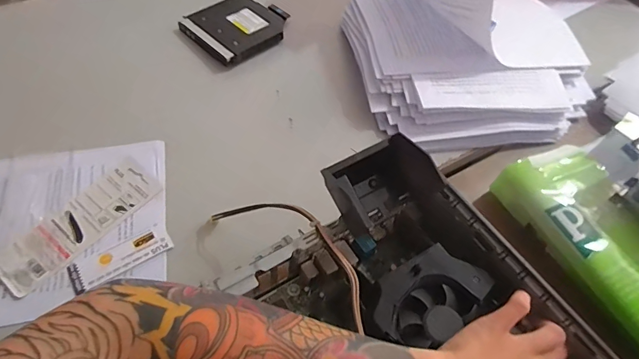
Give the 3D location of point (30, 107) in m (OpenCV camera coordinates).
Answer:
(-0.485, -0.122, 0.667)

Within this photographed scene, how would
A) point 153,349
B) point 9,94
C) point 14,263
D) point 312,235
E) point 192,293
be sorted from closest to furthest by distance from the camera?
point 153,349 < point 192,293 < point 312,235 < point 14,263 < point 9,94

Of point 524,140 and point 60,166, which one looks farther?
point 524,140

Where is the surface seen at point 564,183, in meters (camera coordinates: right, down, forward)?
(0.271, 0.005, 0.465)

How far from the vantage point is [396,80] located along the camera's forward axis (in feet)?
1.82

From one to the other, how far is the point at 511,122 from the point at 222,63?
416 millimetres

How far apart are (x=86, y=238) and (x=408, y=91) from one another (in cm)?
43.3

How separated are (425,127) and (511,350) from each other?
1.003 ft

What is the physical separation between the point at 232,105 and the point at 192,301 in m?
0.36

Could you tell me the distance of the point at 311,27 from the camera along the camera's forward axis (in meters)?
0.70

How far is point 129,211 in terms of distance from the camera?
47.2 centimetres

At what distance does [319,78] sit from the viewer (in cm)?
62.0

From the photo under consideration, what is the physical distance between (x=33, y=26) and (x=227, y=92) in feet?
1.21

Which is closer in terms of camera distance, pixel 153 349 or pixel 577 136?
pixel 153 349

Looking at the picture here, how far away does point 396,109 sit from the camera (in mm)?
556

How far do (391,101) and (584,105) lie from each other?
0.29 meters

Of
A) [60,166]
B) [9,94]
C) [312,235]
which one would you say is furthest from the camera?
[9,94]

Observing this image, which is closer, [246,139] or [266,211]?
[266,211]

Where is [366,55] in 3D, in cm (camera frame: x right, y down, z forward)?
(6.5, -17.4, 58.2)

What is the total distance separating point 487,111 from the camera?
538 millimetres

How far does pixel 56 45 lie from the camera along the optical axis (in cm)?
66.8

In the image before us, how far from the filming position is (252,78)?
1.987ft

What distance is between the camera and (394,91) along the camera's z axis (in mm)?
556
